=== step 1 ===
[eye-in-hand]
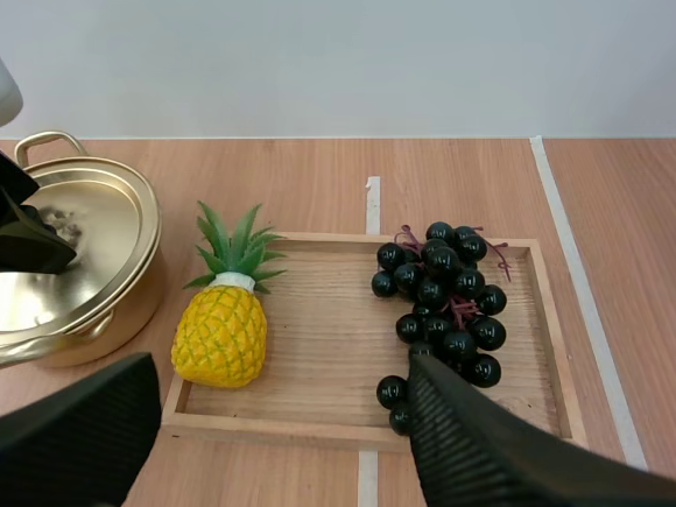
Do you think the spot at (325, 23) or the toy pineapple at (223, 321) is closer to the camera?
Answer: The toy pineapple at (223, 321)
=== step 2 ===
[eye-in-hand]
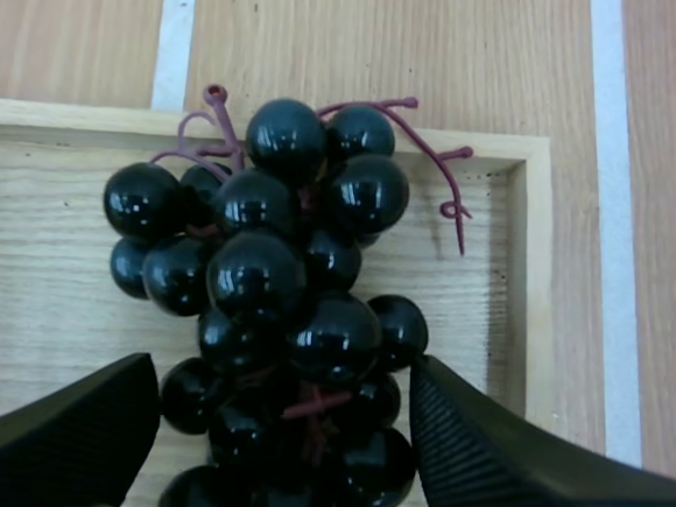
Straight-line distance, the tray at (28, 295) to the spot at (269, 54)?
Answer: 119 mm
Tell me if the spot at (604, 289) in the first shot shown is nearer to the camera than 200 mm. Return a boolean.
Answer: False
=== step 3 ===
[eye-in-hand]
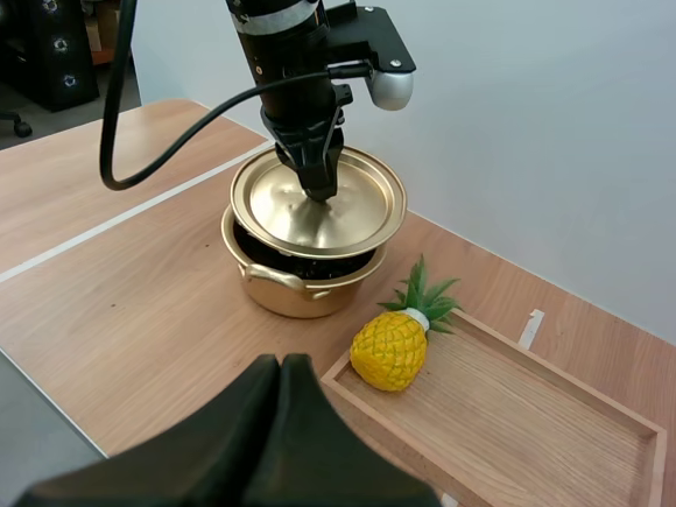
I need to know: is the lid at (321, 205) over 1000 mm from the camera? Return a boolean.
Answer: False
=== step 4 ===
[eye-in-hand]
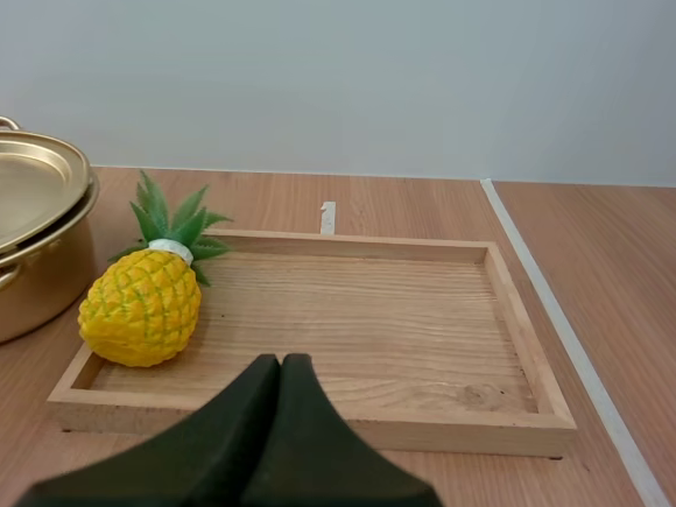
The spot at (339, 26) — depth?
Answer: 396 mm
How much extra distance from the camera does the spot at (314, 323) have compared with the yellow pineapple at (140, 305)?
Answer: 68 mm
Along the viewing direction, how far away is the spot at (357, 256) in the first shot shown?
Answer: 373 mm
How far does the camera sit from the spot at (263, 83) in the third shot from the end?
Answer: 166 mm
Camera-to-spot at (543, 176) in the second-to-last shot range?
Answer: 495 mm
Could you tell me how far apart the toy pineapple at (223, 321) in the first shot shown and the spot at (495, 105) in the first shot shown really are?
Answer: 330 mm
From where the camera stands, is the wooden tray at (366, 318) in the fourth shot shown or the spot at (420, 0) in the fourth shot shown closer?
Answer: The wooden tray at (366, 318) in the fourth shot shown
